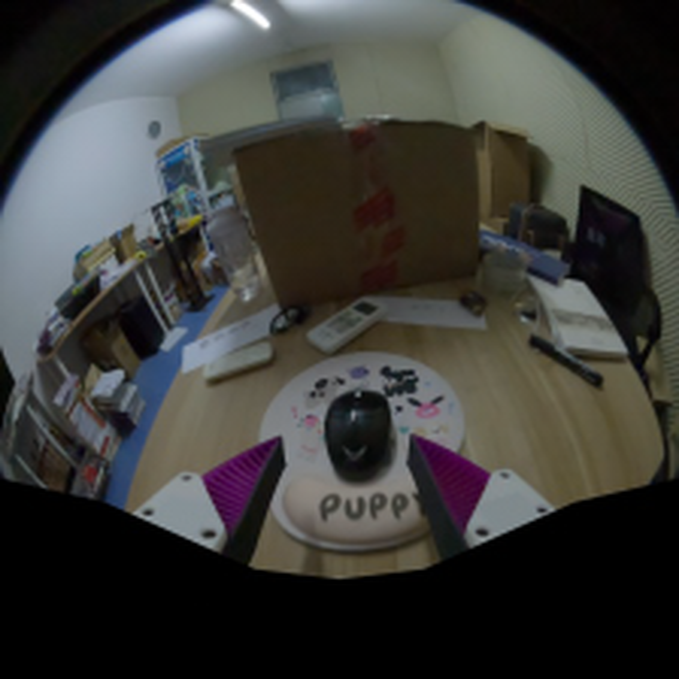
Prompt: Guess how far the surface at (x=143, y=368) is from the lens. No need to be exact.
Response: roughly 1740 mm

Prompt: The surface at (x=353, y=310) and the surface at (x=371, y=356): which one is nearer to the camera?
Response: the surface at (x=371, y=356)

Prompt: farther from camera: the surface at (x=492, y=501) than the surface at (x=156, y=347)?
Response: no

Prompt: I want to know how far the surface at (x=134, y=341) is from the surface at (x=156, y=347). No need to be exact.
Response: roughly 217 mm

